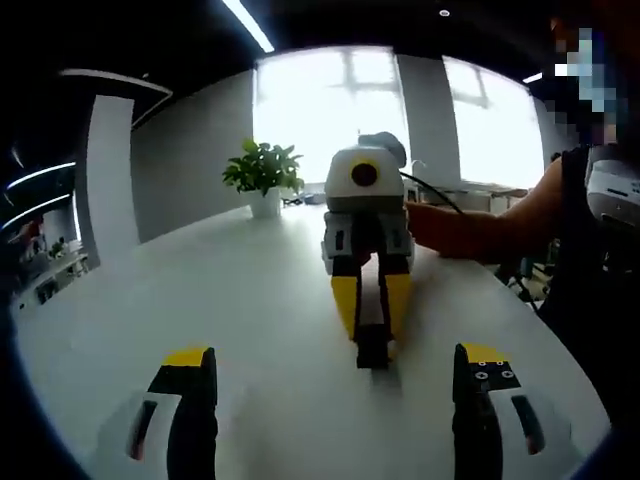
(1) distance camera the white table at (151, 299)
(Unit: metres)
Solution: ~0.248 m
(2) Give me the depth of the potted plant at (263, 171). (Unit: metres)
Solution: ~0.822 m
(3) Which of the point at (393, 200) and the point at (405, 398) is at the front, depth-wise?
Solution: The point at (405, 398)
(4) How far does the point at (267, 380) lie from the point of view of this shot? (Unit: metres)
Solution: ~0.136 m
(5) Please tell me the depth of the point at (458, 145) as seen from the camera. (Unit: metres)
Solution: ~1.848 m
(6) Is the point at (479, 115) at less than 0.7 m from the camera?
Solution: No
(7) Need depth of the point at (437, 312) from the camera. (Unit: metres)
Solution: ~0.196 m
